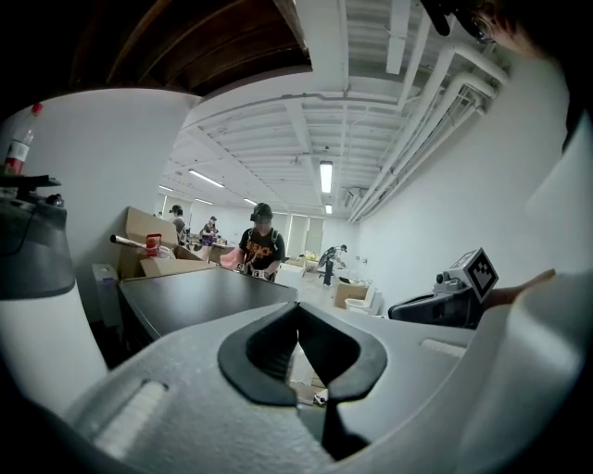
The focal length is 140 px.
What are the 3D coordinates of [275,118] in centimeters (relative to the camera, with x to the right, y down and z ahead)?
(-27.3, -159.4, 156.6)

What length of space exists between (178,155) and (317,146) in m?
3.274

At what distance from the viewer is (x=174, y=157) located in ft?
8.661

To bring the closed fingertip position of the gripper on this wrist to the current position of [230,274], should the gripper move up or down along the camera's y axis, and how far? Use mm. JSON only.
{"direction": "down", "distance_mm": 172}

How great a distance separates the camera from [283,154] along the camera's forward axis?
2.284m

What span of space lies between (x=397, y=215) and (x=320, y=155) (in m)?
1.742

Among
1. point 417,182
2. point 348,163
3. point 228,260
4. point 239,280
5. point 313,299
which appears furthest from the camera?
point 228,260

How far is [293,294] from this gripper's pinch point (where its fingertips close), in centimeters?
56.2

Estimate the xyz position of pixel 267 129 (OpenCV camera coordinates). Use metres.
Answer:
(-0.432, -1.614, 1.809)

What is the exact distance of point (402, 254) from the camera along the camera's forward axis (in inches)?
74.51

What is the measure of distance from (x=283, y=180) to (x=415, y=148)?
3.168 metres

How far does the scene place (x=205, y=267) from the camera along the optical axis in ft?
2.615

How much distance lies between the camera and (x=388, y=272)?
7.410ft

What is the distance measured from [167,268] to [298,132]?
1943 mm

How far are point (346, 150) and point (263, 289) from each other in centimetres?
236.1

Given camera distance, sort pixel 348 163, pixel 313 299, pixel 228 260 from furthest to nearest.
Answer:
pixel 228 260, pixel 313 299, pixel 348 163

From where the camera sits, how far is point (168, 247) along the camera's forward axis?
3.607ft

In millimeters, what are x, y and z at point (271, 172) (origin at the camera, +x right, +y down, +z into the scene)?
(-628, -1589, 3355)

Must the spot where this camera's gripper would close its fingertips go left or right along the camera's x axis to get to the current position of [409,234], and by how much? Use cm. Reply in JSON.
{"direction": "right", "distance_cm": 169.7}

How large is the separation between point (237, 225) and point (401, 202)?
4940mm

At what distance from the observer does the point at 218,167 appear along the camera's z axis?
126.07 inches

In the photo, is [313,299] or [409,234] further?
[313,299]

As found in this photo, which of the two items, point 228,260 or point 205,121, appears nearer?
point 205,121

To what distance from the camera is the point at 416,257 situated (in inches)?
59.27

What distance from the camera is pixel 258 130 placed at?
6.040ft

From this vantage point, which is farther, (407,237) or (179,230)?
(179,230)

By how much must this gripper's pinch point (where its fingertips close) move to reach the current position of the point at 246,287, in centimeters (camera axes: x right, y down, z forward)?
(-23.9, 19.1, 49.8)
